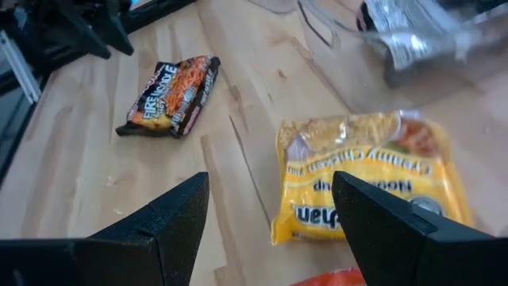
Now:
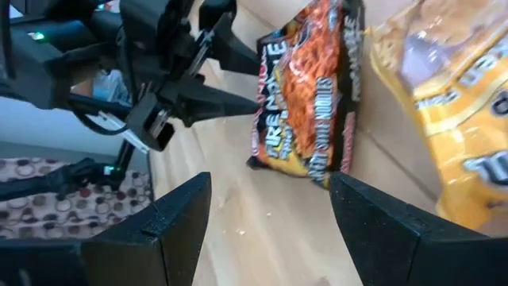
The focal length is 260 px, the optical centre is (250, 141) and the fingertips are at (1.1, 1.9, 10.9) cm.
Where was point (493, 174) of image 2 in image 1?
[300, 214]
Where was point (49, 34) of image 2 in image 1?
out of view
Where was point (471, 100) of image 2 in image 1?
[307, 179]
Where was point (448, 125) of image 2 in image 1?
[294, 185]
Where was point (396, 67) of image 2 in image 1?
[286, 146]
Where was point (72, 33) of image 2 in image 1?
out of view
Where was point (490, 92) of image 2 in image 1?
[315, 178]
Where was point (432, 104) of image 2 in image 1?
[292, 172]
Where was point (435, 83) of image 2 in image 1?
[298, 163]
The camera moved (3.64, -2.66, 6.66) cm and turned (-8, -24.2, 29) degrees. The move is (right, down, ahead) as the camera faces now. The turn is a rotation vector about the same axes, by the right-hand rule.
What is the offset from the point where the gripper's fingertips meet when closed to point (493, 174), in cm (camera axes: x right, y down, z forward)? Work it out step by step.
Match in image 1: (300, 214)
Lens distortion: small
With the camera's turn undone = (300, 214) rotated by (8, 24.2, -29) degrees = (453, 118)
Disparity in y = 118 − 174 = -56 px
Pixels from centre = 118 − 141 = -23 px
Depth = (focal length × move down − pixels from centre × move ahead) ÷ disparity = (260 × (-2.66) − (-23) × 6.66) ÷ (-56) = (-691.6 − (-153.18)) ÷ (-56) = -538.42 ÷ (-56) = 9.6 cm
Right of the camera = (x − centre x) × depth ÷ focal length = (493 − 250) × 9.6 ÷ 260 = 9.0 cm
Down from the camera = (y − centre y) × depth ÷ focal length = (174 − 141) × 9.6 ÷ 260 = 1.2 cm
Offset = (right, down, depth) − fingertips = (9.0, 1.2, 9.6) − (1.1, 1.9, 10.9) = (7.9, -0.7, -1.3) cm
Between the fingers? no
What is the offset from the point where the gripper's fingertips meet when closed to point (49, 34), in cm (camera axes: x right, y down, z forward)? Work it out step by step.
Match in image 1: out of view, so can't triangulate
Estimated depth ≈ 21.2 cm
Right of the camera ≈ -16.6 cm
Down from the camera ≈ -8.9 cm
Offset = (right, down, depth) − fingertips = (-16.6, -8.9, 21.2) − (1.1, 1.9, 10.9) = (-17.7, -10.8, 10.3) cm
Between the fingers? no
